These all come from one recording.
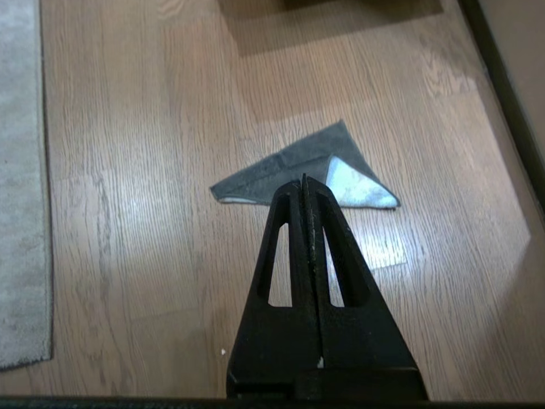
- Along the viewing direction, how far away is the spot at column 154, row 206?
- 0.698 m
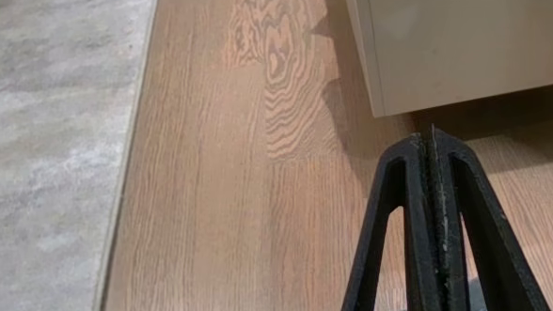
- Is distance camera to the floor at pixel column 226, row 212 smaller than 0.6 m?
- no
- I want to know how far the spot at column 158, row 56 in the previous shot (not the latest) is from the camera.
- 0.777 m
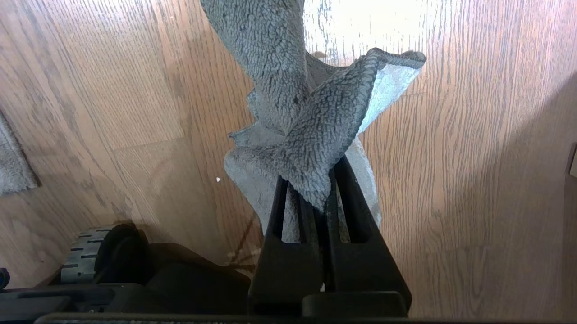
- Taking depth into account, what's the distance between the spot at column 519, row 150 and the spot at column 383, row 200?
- 0.236 m
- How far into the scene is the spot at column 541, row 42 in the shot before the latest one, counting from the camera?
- 0.893 m
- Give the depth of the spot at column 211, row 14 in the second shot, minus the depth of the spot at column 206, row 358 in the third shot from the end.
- 0.886 m
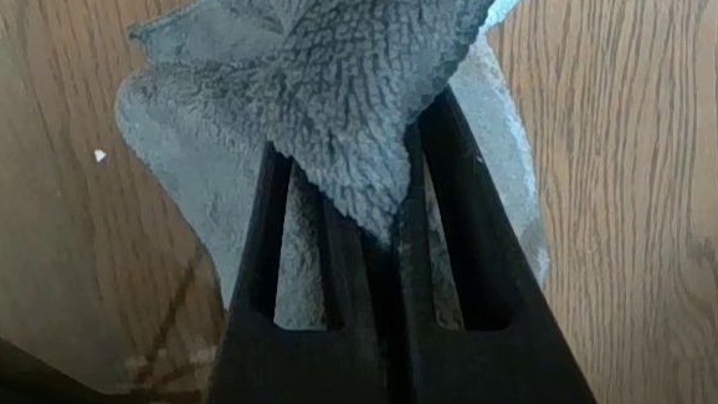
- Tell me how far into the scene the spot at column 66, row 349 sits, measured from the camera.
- 0.549 m
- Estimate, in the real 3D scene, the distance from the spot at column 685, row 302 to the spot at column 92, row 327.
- 0.402 m
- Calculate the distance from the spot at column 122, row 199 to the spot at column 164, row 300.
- 0.080 m
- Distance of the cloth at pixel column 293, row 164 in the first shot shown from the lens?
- 0.694 m
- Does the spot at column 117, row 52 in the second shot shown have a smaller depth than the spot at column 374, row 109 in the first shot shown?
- no
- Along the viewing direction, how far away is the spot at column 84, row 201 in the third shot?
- 0.512 m
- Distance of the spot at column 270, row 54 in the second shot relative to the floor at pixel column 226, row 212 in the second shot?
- 0.442 m
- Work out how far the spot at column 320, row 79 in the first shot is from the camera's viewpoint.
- 0.743 m
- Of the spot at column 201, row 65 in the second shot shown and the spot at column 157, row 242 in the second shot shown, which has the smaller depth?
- the spot at column 157, row 242 in the second shot shown
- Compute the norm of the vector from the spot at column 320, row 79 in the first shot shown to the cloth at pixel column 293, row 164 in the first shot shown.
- 0.194 m
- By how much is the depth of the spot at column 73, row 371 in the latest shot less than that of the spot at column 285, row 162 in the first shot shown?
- 0.139 m
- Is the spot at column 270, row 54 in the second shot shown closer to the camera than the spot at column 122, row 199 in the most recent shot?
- no
